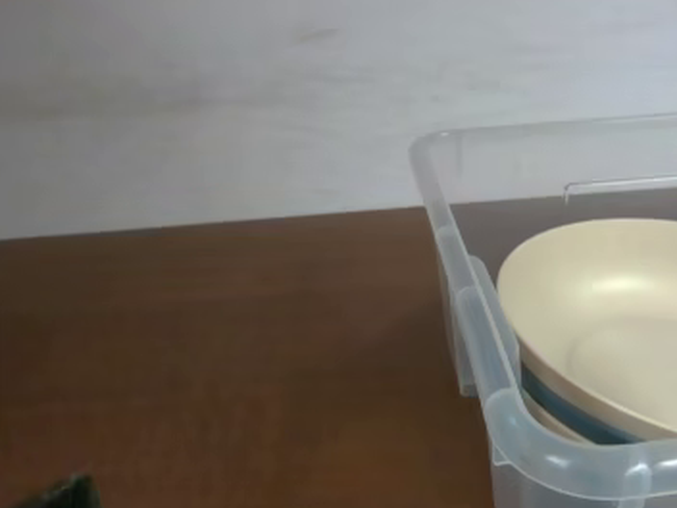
the spot at pixel (239,72) distance from lens	0.581m
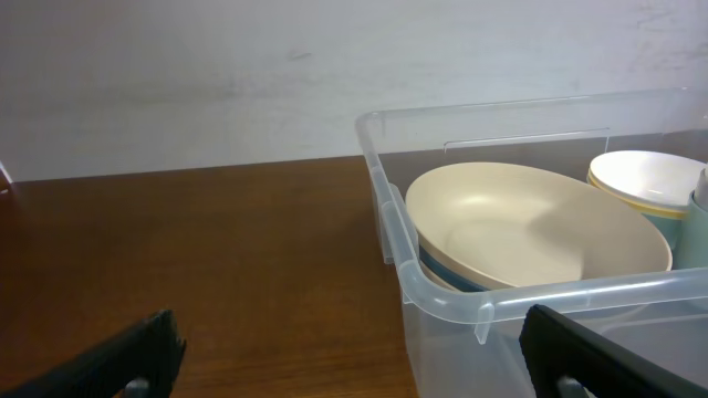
the spot at pixel (343,325) distance from lens	0.308m
